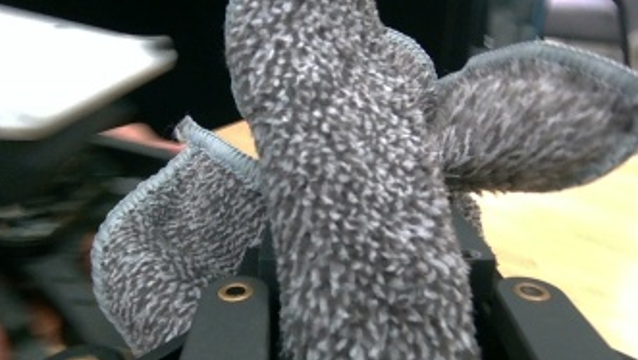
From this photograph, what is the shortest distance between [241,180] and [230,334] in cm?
5.8

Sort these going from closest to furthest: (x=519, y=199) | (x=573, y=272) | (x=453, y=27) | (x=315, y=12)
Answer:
1. (x=315, y=12)
2. (x=573, y=272)
3. (x=519, y=199)
4. (x=453, y=27)

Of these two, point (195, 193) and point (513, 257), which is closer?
point (195, 193)

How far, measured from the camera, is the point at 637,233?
0.326 m

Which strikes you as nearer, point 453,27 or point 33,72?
point 33,72

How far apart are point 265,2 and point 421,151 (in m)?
0.042

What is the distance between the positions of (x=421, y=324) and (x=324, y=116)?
0.039m

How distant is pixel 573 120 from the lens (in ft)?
0.305

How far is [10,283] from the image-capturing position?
0.434ft

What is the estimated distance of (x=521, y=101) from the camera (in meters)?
0.098

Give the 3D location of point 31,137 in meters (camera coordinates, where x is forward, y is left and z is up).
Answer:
(0.109, 0.074, 0.011)

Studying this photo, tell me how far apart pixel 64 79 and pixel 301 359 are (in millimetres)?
104

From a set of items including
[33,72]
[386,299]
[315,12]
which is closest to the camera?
[386,299]

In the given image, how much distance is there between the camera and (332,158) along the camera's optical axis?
0.236 ft

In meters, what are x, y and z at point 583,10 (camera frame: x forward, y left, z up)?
(2.556, -1.606, 1.030)

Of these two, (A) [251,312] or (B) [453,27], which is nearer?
(A) [251,312]

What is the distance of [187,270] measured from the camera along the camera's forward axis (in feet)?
0.339

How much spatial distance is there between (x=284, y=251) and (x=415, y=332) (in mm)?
25

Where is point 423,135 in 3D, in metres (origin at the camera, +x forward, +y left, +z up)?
(0.079, -0.020, 0.008)

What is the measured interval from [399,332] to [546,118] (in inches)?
2.49

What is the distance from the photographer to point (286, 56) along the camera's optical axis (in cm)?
8.0

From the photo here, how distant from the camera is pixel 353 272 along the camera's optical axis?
64 mm

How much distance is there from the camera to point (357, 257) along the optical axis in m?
0.065
